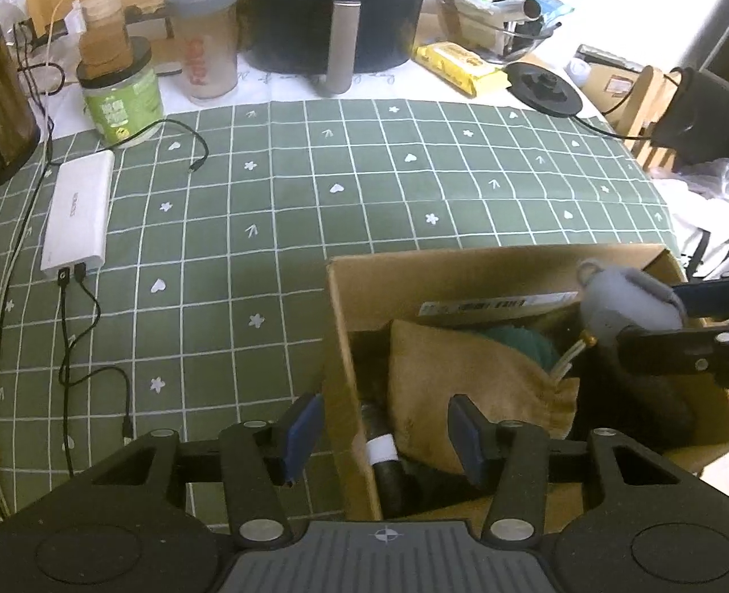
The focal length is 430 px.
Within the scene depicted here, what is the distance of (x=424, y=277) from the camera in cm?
24.5

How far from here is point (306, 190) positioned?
1.488 ft

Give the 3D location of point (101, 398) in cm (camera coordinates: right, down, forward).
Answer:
(-23.9, 9.0, 32.1)

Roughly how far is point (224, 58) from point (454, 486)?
0.53 meters

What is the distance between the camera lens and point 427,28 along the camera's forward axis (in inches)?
26.75

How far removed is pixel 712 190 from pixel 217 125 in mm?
862

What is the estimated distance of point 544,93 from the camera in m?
0.61

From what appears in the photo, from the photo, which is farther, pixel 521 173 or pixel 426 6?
pixel 426 6

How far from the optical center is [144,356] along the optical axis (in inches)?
13.65

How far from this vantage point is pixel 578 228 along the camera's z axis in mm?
485

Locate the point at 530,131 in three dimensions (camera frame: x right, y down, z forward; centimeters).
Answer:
(24.6, -24.9, 56.7)

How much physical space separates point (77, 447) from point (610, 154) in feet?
2.64

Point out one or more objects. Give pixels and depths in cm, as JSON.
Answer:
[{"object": "box", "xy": [492, 281], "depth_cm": 26.1}]

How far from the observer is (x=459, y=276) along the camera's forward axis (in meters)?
0.25

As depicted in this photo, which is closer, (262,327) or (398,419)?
(398,419)

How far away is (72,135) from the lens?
467mm

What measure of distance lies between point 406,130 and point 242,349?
34.9 cm
